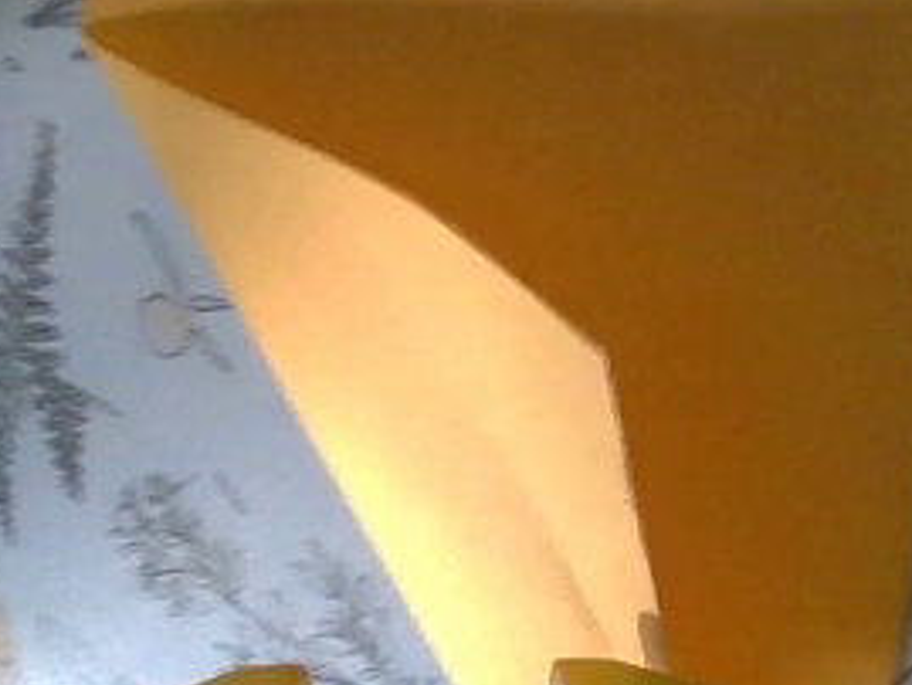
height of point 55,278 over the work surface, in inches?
0.0 inches.
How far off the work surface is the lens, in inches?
4.0 inches.
